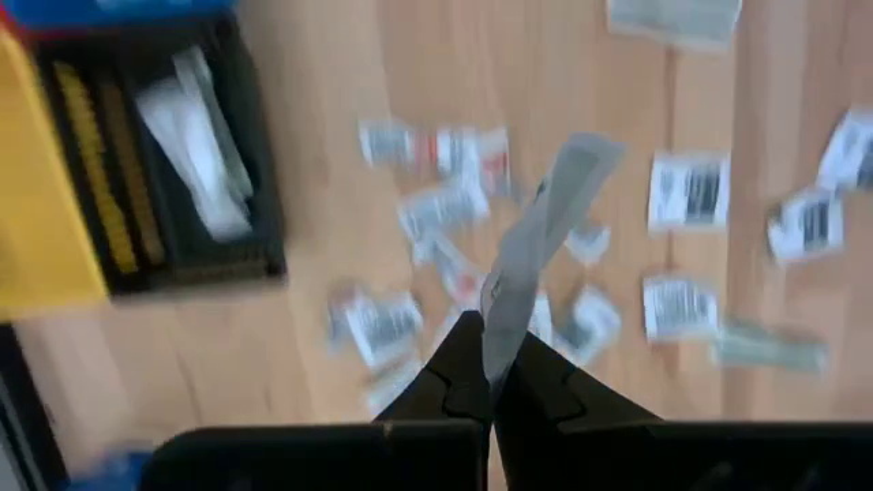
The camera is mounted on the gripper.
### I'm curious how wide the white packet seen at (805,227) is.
5.4 centimetres.

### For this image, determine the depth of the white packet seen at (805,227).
31.9 centimetres.

